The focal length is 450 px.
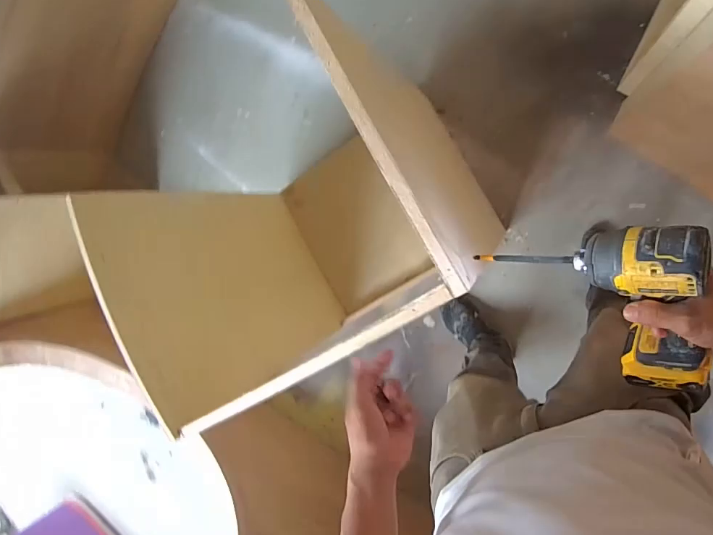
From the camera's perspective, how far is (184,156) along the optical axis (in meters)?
1.649

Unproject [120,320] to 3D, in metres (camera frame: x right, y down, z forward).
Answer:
(-0.421, 0.095, 0.701)

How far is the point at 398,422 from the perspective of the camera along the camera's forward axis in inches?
20.01

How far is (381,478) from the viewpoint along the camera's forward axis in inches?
18.17

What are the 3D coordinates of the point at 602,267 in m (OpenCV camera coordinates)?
(0.212, 0.002, 0.345)

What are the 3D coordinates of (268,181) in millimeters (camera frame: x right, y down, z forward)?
(-322, -300, 1563)

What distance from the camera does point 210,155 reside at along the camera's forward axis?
5.254 ft

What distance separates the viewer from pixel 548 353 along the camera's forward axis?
51.47 inches

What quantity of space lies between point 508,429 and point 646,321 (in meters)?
0.286

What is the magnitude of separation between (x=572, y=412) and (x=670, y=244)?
30.6 cm

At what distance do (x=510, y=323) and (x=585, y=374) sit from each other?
0.679 m

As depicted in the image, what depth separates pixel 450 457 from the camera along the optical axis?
1.962 ft

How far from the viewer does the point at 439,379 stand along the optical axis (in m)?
1.339

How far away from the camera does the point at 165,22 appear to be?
5.363 ft

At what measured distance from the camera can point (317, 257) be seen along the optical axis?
1.391 metres
